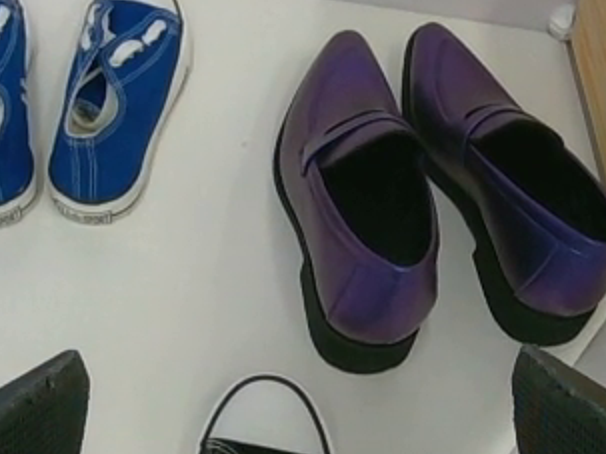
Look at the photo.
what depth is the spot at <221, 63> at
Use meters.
0.691 meters
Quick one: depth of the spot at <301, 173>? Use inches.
21.7 inches
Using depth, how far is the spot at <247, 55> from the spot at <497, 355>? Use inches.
13.4 inches
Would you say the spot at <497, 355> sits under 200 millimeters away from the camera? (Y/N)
N
